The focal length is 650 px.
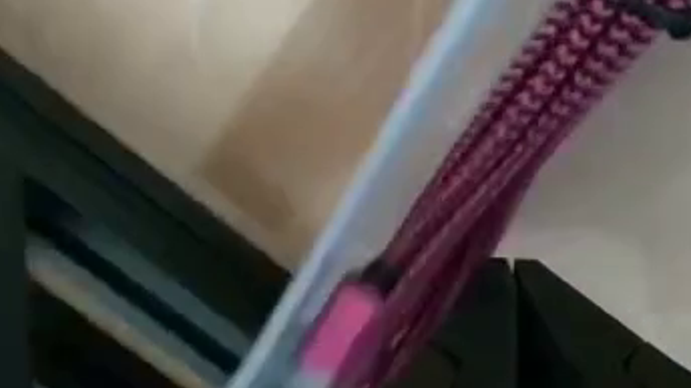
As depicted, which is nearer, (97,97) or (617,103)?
(617,103)

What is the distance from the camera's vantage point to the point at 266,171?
15.3 centimetres

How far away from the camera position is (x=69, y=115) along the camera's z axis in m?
0.159

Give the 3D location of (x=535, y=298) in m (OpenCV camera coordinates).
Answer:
(0.026, 0.014, 0.086)

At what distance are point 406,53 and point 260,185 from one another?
0.051m

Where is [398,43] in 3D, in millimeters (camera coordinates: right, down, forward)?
(11, -29, 125)

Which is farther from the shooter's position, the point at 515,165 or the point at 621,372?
the point at 515,165

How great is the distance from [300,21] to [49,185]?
66mm

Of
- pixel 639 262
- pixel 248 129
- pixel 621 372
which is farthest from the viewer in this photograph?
pixel 248 129

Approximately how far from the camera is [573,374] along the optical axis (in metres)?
0.067

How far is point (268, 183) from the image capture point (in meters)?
0.155

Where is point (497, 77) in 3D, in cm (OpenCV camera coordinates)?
(2.9, -2.2, 11.9)

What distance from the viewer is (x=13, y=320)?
0.139 meters

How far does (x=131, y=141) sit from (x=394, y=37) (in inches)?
2.80

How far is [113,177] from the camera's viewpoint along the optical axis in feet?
0.515

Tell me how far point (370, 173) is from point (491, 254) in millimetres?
31

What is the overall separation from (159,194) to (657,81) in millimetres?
111

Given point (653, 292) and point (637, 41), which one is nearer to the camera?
point (637, 41)

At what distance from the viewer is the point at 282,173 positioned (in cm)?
15.2

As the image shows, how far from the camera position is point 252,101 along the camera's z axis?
0.476 feet

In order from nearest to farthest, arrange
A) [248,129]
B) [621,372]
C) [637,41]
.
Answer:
[621,372] → [637,41] → [248,129]

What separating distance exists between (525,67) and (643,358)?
0.208 feet

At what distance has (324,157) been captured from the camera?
0.476ft
